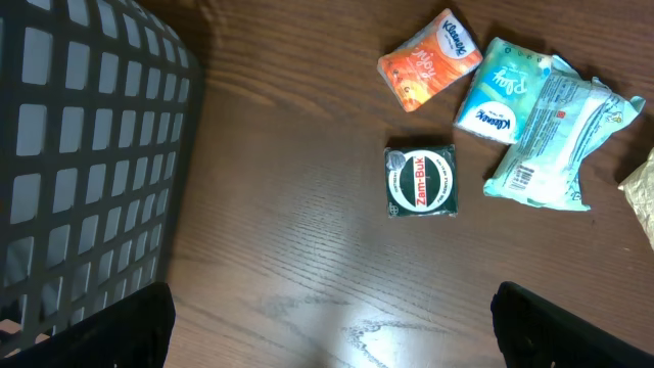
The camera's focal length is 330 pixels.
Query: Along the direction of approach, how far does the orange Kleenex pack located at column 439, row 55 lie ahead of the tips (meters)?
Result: About 0.218 m along the axis.
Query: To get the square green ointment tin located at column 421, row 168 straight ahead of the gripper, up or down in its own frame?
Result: The gripper should go down.
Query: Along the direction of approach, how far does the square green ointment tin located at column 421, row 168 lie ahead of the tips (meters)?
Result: About 0.200 m along the axis.
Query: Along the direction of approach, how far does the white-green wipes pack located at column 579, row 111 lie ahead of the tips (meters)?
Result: About 0.183 m along the axis.
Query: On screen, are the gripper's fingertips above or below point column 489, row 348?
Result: The gripper's fingertips appear above point column 489, row 348 in the camera image.
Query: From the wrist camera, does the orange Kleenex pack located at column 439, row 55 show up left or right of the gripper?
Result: Right!
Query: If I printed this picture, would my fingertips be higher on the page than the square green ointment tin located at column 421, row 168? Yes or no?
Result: No.
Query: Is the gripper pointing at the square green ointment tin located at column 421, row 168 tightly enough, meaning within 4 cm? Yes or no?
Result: No
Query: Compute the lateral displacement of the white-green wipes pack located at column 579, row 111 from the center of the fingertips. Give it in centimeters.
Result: From here, 19.4 cm right.
